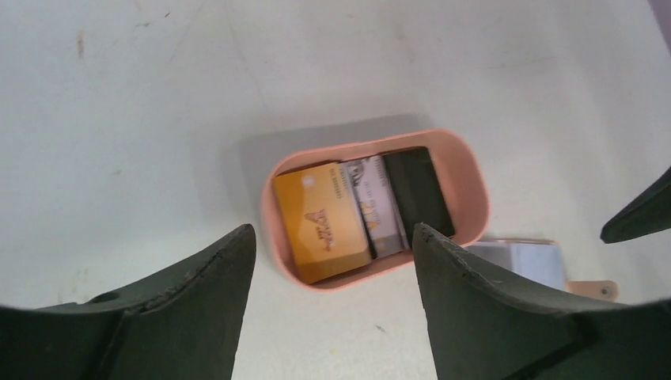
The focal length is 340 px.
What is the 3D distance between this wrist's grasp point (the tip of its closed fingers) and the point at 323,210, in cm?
12.0

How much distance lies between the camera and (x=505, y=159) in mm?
367

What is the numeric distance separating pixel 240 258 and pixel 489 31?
1.353ft

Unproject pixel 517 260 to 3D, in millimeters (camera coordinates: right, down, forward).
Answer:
(176, 68, 331)

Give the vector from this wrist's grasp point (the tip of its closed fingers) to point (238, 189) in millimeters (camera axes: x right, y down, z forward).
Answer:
(-76, -19, 117)

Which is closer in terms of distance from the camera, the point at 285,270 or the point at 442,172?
the point at 285,270

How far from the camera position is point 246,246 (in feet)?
0.440

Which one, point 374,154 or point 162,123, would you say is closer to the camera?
point 162,123

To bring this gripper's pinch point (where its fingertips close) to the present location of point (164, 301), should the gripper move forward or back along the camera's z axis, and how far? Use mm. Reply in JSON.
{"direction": "back", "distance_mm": 78}

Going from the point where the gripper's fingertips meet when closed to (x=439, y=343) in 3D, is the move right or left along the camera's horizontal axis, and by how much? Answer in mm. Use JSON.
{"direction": "right", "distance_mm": 35}

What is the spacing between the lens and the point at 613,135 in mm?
441

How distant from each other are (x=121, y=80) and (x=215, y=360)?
0.794 ft

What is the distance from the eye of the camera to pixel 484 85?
1.249ft

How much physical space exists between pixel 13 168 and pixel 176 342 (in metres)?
0.234

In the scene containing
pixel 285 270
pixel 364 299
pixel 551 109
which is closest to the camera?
pixel 285 270

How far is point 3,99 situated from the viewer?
0.228 m

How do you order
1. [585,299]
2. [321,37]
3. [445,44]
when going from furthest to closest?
[445,44], [321,37], [585,299]

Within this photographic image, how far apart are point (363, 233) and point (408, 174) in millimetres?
71

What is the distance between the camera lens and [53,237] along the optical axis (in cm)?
22.1

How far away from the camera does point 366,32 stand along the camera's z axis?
1.118ft

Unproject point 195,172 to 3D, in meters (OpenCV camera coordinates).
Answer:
(-0.108, -0.015, 0.259)

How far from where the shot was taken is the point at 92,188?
234mm

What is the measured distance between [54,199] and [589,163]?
1.748 ft

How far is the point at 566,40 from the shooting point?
1.474ft

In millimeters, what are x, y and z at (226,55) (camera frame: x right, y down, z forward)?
(-94, -115, 287)

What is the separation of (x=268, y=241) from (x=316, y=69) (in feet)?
0.533

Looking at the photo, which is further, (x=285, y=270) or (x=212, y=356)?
(x=285, y=270)
